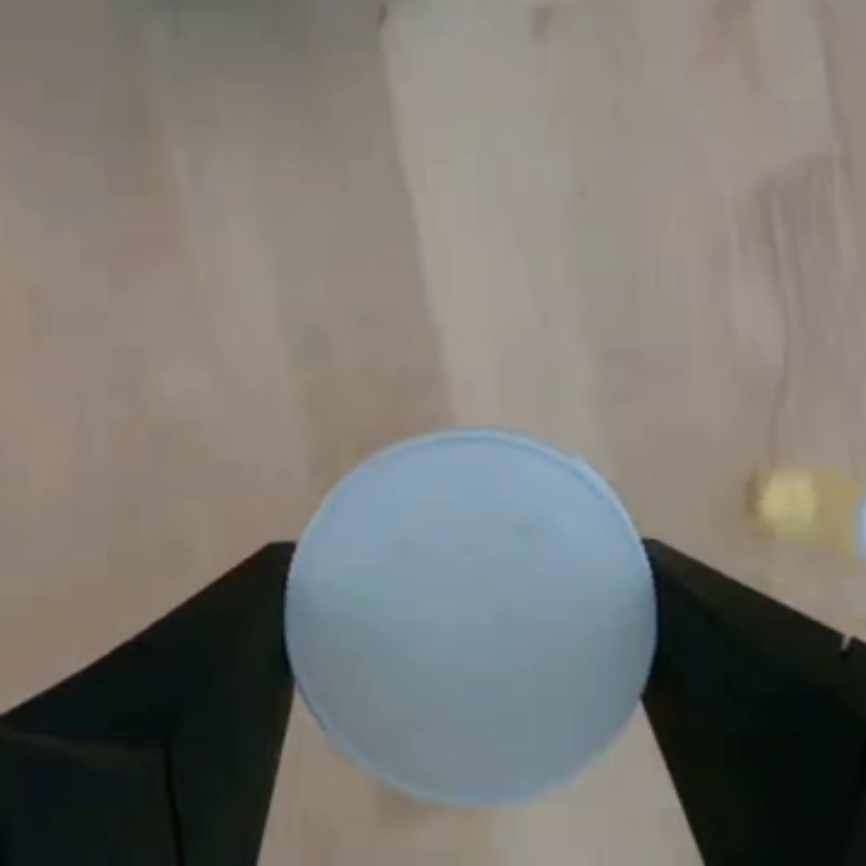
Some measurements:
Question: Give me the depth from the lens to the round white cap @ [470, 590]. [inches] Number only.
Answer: 4

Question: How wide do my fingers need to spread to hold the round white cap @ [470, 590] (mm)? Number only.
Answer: 44

